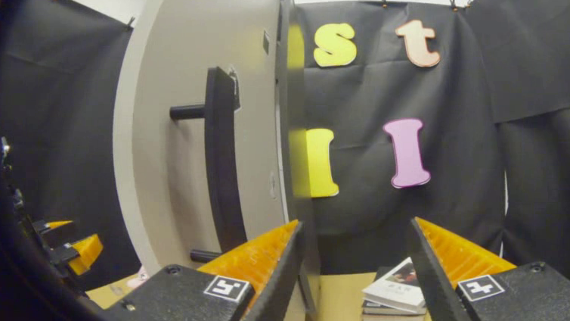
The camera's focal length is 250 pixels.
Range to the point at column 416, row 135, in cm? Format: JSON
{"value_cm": 79.4}

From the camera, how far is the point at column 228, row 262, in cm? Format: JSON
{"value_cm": 11.0}

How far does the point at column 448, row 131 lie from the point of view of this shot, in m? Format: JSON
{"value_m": 0.759}

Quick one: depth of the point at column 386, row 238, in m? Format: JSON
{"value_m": 0.824}

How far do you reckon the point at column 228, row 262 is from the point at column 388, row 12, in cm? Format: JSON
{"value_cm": 123.0}

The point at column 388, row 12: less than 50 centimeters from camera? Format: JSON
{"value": false}

